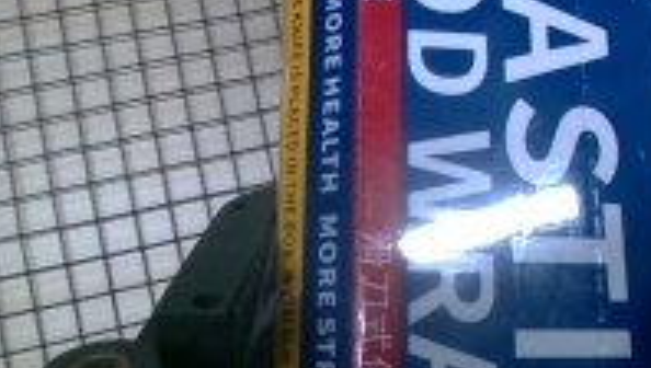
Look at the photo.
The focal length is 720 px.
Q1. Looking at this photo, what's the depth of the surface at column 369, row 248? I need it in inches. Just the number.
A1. 3.3

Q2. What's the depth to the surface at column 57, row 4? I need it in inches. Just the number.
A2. 10.7

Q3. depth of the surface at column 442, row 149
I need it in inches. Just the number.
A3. 3.4

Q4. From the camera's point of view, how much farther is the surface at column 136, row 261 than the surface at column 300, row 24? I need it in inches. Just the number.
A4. 6.6

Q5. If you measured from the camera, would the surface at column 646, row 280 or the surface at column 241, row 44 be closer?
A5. surface at column 646, row 280

